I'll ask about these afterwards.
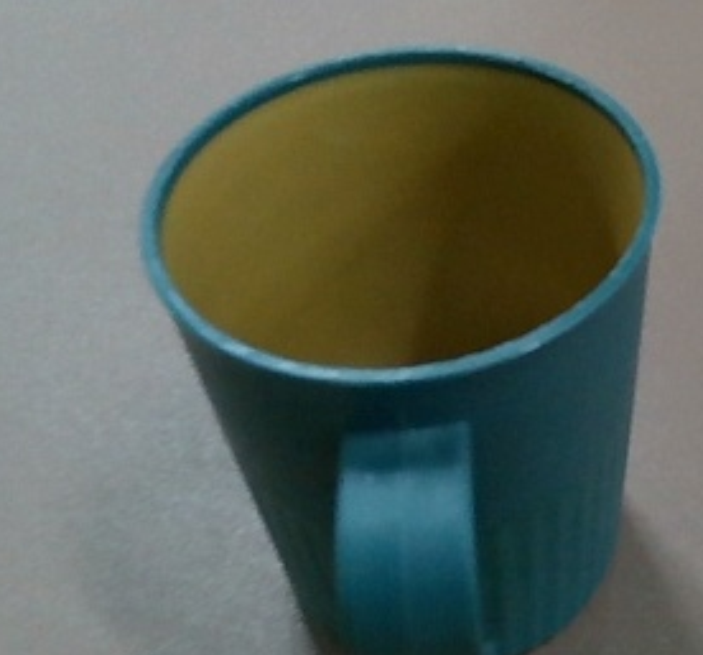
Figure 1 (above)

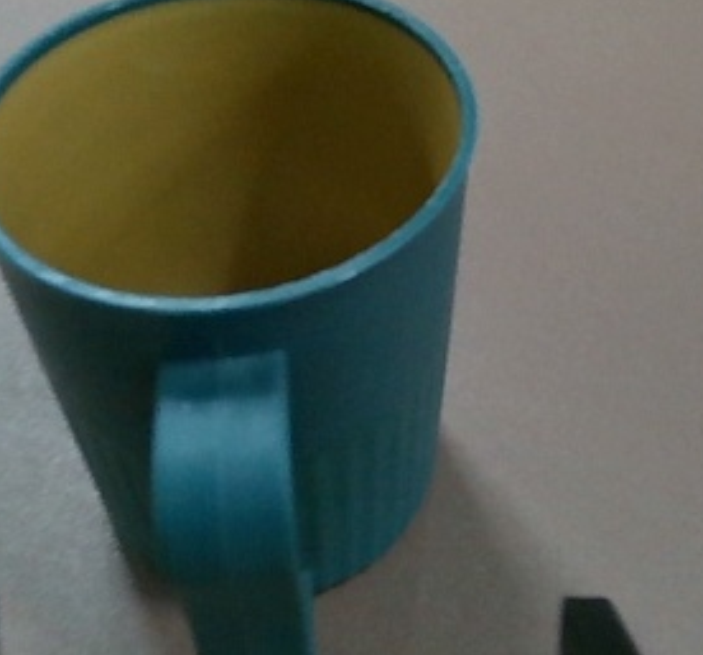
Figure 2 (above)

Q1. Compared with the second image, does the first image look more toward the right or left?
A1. left

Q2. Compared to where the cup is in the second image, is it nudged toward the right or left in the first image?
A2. right

